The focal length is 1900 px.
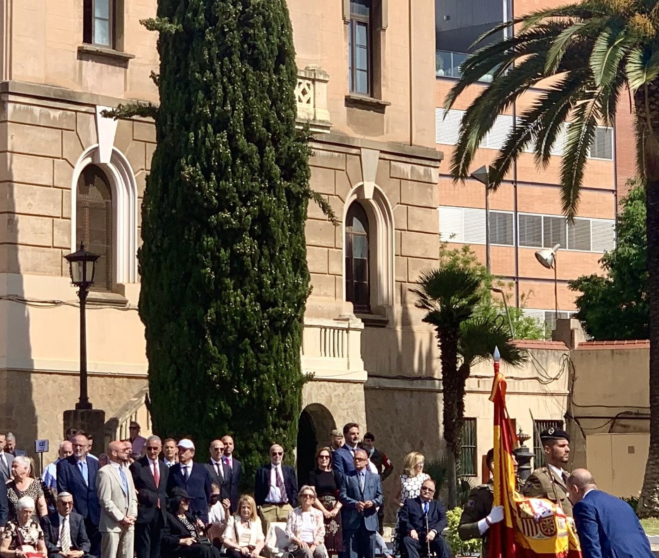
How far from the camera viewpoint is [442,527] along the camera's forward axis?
78.4 feet

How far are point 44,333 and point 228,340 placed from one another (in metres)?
3.55

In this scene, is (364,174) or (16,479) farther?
(364,174)

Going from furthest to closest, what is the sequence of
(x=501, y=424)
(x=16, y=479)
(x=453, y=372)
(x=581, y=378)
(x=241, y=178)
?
1. (x=581, y=378)
2. (x=453, y=372)
3. (x=241, y=178)
4. (x=16, y=479)
5. (x=501, y=424)

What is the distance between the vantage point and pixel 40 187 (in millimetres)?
32063

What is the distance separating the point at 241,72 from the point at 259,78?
33 cm

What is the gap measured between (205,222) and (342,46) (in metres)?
9.31

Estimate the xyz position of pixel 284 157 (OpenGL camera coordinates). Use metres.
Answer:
(-0.72, 1.96, -30.77)

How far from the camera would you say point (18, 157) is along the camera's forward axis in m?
31.7

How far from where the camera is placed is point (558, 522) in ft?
41.8

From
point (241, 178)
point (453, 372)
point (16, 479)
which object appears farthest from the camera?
point (453, 372)

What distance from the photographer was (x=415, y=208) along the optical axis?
39755 mm

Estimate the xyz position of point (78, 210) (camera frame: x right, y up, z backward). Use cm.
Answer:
(-431, 118, -3297)

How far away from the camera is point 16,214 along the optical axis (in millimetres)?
31468

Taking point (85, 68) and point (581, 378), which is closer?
point (85, 68)

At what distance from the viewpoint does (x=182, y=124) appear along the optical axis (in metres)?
30.2

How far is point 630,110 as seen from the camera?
38136mm

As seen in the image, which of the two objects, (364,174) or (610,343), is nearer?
(364,174)

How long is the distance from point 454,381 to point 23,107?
1123 centimetres

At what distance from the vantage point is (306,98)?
36.0 meters

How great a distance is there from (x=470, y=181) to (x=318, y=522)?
5544cm

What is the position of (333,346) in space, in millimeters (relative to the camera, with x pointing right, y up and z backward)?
(83, -1270, -35941)

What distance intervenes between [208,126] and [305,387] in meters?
6.80
